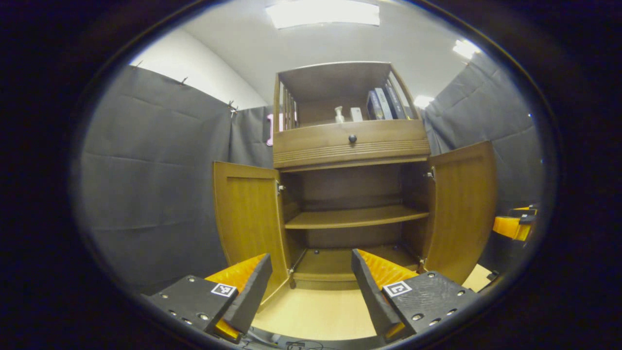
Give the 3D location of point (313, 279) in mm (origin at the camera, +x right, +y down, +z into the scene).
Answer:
(15, 486, 522)

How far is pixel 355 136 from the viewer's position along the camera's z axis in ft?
1.590

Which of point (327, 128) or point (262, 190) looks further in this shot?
point (327, 128)

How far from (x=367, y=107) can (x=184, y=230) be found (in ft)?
4.532

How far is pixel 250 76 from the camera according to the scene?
190.4 centimetres

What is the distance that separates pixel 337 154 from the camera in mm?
516

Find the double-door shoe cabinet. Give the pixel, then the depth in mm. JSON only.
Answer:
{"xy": [350, 194], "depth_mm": 853}

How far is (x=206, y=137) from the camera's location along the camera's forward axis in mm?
972

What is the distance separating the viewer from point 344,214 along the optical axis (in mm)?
699

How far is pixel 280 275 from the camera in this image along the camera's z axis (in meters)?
0.469

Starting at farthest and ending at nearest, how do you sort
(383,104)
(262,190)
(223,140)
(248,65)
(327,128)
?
(248,65), (223,140), (383,104), (327,128), (262,190)

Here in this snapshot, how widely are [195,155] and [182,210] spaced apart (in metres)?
0.433

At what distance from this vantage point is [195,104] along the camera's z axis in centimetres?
87.6

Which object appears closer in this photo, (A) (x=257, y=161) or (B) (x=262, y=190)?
(B) (x=262, y=190)

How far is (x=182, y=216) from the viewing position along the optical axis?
0.688m

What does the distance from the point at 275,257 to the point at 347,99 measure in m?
1.068

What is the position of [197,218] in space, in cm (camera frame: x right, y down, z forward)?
(-72.8, 29.8, 78.2)

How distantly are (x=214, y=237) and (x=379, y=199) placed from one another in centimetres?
109.9
